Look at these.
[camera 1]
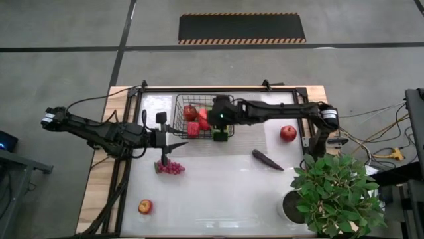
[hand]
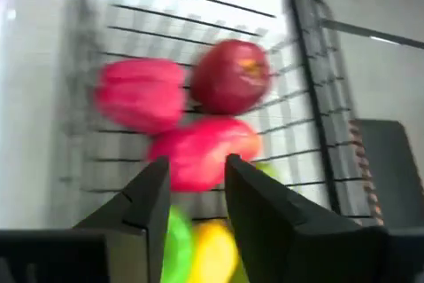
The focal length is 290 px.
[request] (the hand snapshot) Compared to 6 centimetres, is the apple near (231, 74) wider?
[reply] Yep.
